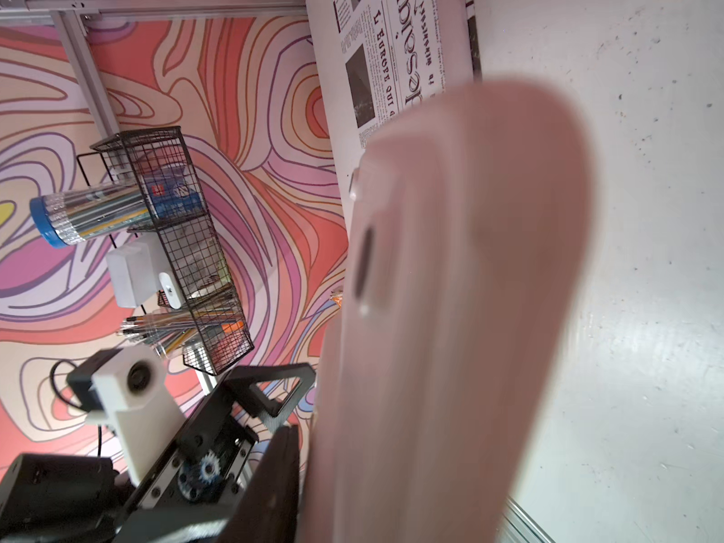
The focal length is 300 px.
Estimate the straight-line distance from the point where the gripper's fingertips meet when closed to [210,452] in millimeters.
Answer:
198

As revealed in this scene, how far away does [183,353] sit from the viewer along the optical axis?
0.548 m

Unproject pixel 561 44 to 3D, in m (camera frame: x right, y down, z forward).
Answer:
(0.146, -0.155, 0.230)

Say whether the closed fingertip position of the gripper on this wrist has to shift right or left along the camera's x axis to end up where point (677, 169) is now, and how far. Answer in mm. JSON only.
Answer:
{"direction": "right", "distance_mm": 198}

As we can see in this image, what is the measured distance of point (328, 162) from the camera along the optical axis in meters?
0.678

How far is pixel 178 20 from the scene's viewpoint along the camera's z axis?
1.657 ft

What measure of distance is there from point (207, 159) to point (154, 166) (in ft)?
0.497

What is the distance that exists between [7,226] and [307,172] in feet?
1.667

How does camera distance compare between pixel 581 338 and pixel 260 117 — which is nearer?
pixel 581 338

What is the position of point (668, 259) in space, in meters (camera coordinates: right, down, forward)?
(0.205, -0.007, 0.214)

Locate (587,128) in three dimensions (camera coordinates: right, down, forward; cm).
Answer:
(16.6, -9.8, 23.2)

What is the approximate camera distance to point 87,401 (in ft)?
0.636

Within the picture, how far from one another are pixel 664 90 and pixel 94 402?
1.322 ft

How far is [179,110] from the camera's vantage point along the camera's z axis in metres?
0.533

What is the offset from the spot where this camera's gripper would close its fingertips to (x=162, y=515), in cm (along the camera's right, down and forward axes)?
(-11.6, 8.6, 8.2)

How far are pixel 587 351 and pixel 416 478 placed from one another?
0.282 meters

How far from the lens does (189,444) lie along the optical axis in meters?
0.223

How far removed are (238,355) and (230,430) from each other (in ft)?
0.958

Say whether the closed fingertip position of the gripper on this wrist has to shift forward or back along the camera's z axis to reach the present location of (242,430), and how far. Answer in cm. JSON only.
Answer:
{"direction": "forward", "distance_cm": 17.7}

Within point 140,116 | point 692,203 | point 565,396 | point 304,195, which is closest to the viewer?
point 692,203

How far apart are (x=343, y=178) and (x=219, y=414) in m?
0.477

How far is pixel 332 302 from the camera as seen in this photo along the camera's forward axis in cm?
76.4

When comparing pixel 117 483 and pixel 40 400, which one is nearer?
pixel 117 483

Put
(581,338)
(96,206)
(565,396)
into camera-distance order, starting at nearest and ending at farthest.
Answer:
(581,338) < (565,396) < (96,206)

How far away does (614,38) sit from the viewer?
0.204 m

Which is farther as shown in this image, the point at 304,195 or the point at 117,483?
the point at 304,195

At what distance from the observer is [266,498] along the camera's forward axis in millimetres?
65
